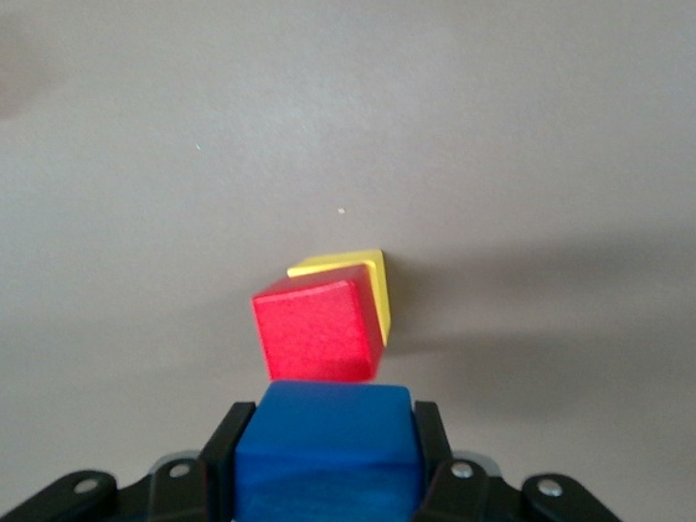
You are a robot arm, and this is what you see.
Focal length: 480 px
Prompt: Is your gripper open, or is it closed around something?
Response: Closed around a block

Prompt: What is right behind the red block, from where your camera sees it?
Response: A yellow block is right behind the red block.

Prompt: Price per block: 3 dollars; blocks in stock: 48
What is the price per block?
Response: 3 dollars

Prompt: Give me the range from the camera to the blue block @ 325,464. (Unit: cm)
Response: 12.9 cm.

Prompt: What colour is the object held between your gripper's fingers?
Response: Blue

